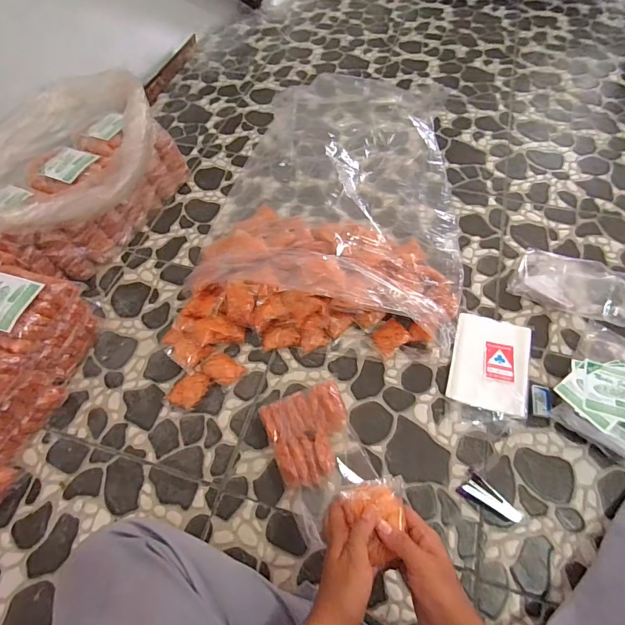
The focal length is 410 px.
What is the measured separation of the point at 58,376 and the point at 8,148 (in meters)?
0.469

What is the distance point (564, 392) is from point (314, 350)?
17.32 inches

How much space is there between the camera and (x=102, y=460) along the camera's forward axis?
69.6 centimetres

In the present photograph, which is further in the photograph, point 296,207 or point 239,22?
point 239,22

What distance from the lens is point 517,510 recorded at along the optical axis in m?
0.626

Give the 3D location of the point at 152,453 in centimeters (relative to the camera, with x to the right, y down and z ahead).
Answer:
(-27.4, 24.1, 69.8)

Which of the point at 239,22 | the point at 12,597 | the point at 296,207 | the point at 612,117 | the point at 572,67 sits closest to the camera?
the point at 12,597

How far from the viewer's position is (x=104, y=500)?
2.179 ft

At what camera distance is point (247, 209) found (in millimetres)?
992

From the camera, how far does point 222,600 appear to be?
0.483 metres

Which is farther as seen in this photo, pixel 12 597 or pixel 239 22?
pixel 239 22

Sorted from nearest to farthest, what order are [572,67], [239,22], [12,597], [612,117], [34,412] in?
[12,597], [34,412], [612,117], [572,67], [239,22]

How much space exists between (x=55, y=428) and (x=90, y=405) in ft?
0.218

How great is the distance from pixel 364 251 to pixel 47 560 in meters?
0.746

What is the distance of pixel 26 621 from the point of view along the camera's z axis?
57.5 centimetres

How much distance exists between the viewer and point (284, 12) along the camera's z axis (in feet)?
5.184

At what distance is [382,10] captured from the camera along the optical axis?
1.561 metres

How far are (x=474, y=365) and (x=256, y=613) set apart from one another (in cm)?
51.9

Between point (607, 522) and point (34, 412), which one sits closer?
point (607, 522)

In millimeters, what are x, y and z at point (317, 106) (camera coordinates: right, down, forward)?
(16, -612, 1199)

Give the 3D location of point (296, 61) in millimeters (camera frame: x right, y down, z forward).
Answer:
(-53, -851, 1374)

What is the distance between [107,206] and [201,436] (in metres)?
0.494

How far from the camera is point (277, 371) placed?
2.527 feet
